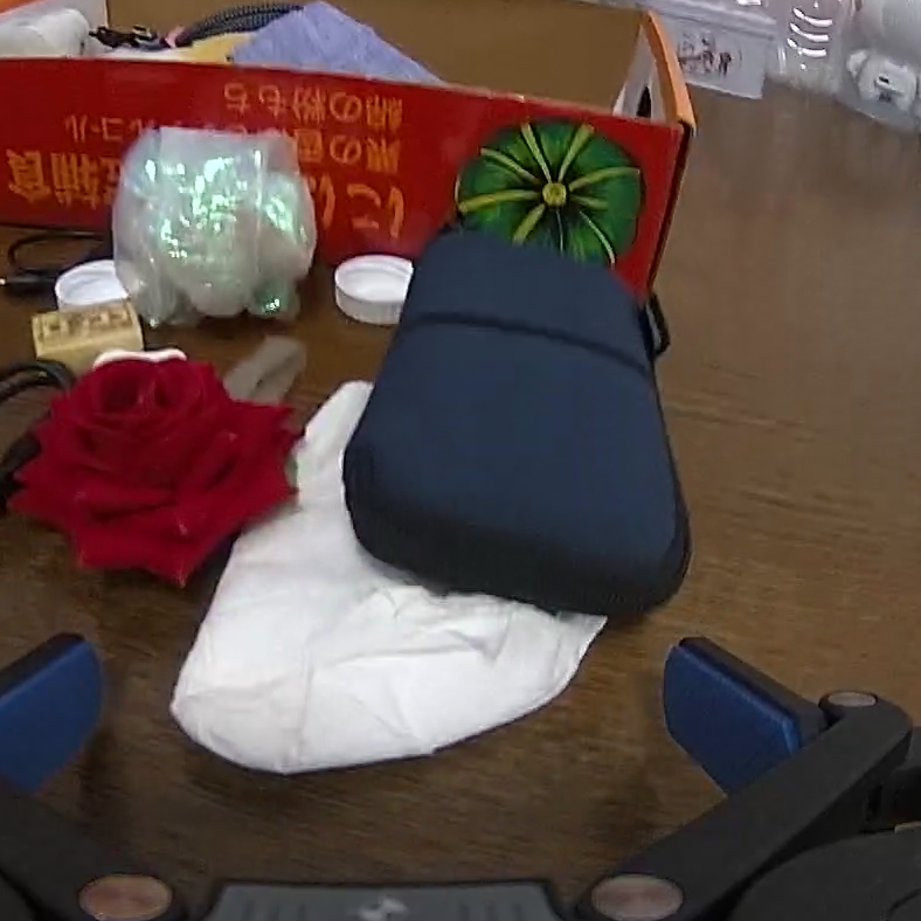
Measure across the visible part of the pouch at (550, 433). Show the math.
Physical size ≈ 6.8 cm
Endpoints: (373, 387), (676, 467)
Size in the image = √((676 − 373)² + (467 − 387)²) = 313 px
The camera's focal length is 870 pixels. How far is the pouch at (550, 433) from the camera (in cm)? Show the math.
Depth = focal length × physical size ÷ size in the image = 870 × 6.8 ÷ 313 = 18.9 cm
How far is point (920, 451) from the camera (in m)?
0.240
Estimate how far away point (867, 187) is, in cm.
44.1
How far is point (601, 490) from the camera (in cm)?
16.9
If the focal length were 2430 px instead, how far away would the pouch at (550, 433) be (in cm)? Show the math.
Depth = focal length × physical size ÷ size in the image = 2430 × 6.8 ÷ 313 = 52.8 cm
